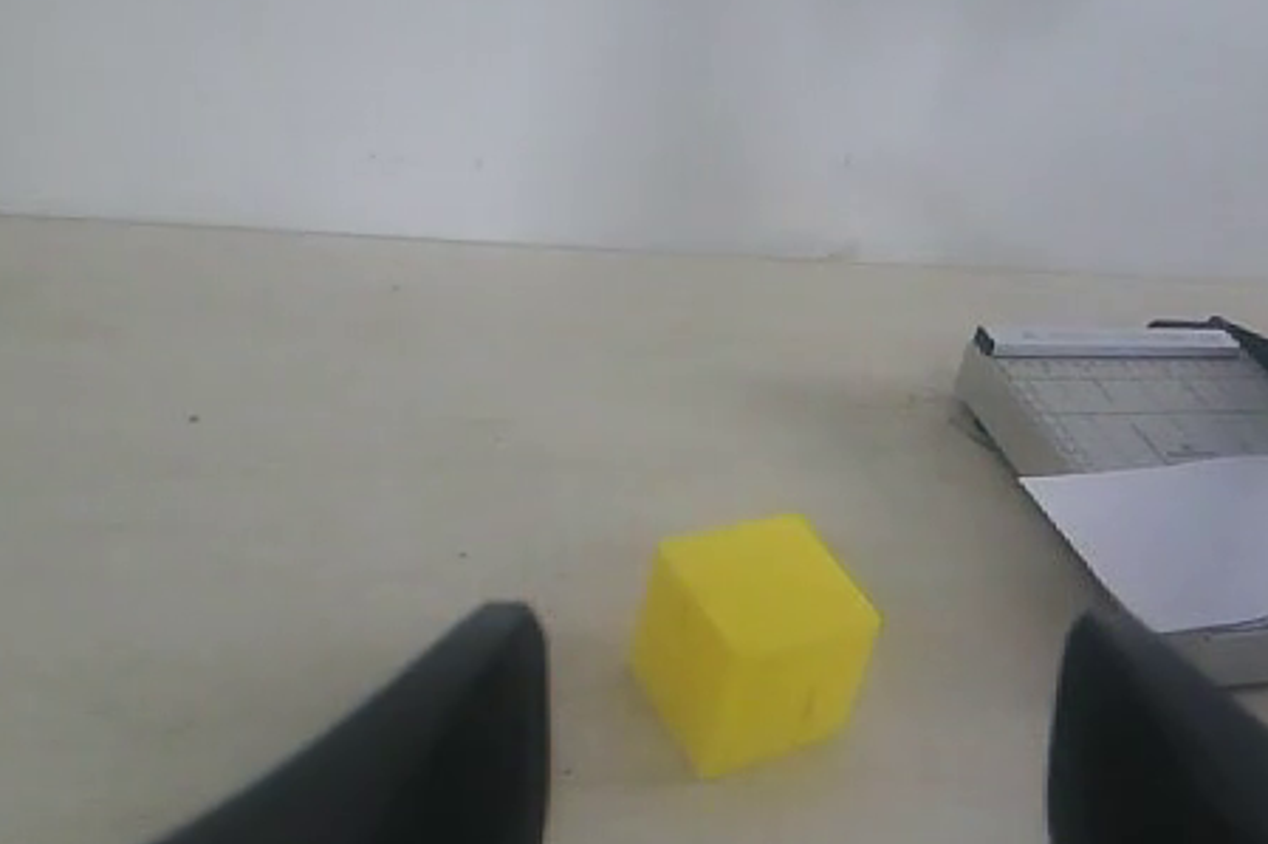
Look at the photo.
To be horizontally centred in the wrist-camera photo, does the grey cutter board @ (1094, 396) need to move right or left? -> left
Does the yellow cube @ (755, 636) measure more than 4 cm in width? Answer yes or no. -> yes
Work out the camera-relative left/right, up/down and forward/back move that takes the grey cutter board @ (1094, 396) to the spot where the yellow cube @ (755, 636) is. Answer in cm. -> left by 16.3 cm, then down by 7.9 cm, then back by 23.7 cm
